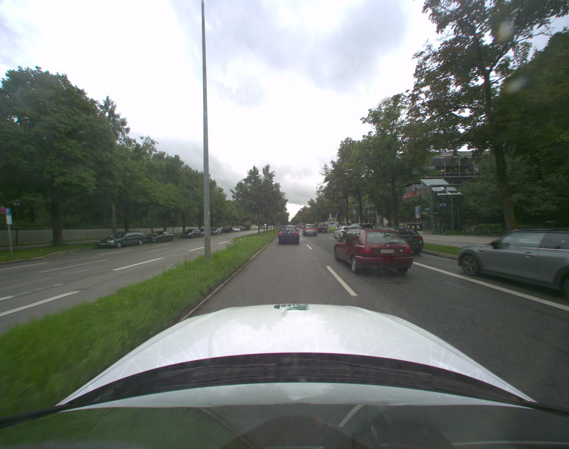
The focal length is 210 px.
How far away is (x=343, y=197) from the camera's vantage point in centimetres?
3021

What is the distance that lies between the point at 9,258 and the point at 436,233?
35.0 meters

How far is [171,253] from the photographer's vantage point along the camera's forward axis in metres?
13.0

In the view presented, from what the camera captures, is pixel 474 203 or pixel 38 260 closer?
pixel 38 260

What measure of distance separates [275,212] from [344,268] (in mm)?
36273

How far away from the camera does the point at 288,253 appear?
11537 mm

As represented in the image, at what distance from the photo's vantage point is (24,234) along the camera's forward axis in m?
24.4

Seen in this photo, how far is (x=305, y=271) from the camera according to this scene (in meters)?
7.02

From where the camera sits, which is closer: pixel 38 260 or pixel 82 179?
pixel 38 260

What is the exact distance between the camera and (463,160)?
11021 mm

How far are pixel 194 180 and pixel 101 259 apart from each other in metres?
30.6

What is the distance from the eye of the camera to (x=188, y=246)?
17.2 m

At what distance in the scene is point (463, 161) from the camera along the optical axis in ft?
36.4

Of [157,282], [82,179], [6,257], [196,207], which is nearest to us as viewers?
[157,282]

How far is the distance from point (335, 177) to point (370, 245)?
19.8m

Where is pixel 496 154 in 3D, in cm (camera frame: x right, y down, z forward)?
(805, -264, 826)

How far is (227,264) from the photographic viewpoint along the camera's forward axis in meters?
6.45

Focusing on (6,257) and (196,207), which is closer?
(6,257)

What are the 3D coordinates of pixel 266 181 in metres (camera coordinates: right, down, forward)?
(-2.86, -5.40, 28.07)

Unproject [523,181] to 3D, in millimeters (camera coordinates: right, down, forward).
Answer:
(20931, -3667, 19010)

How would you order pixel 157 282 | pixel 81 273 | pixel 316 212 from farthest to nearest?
pixel 316 212
pixel 81 273
pixel 157 282

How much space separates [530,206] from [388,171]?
13168 mm

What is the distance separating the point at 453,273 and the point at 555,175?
792 inches
